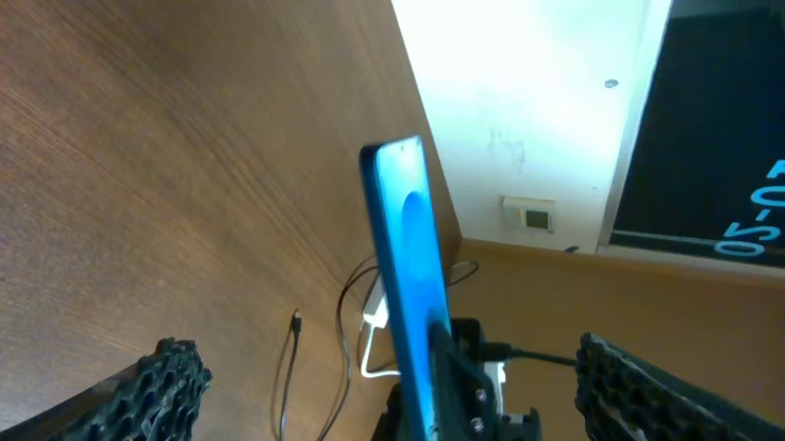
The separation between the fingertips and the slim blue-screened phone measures 4 inches.
